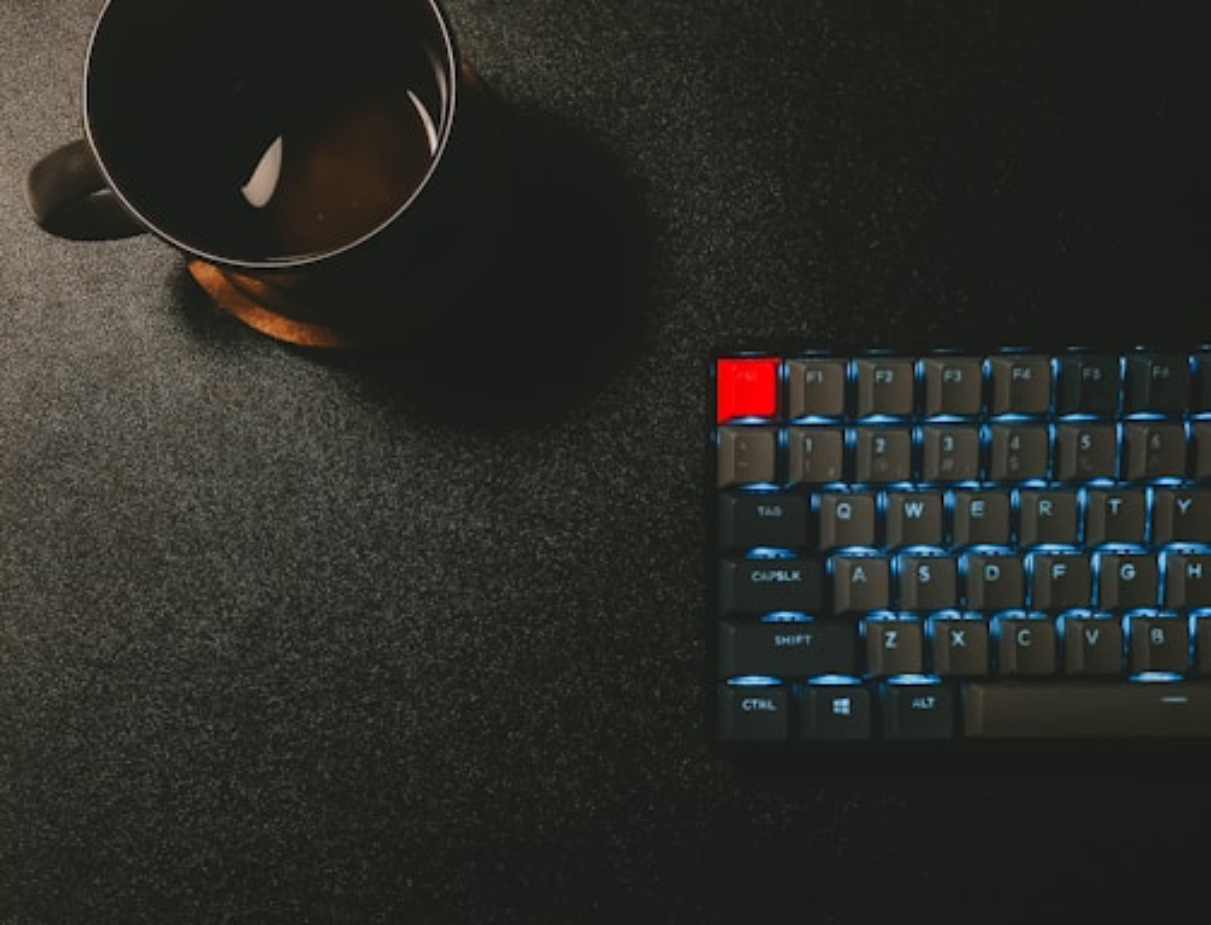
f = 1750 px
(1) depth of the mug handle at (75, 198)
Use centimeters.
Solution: Around 44.4 cm.
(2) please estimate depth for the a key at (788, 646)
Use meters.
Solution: The camera is 0.476 m from the a key at (788, 646).
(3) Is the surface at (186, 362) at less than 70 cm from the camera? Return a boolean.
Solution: true
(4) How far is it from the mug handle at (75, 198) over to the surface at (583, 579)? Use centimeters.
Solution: Close to 17.4 cm.
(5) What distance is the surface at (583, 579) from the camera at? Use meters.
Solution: Looks like 0.504 m.
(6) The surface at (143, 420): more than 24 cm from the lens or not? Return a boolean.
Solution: true
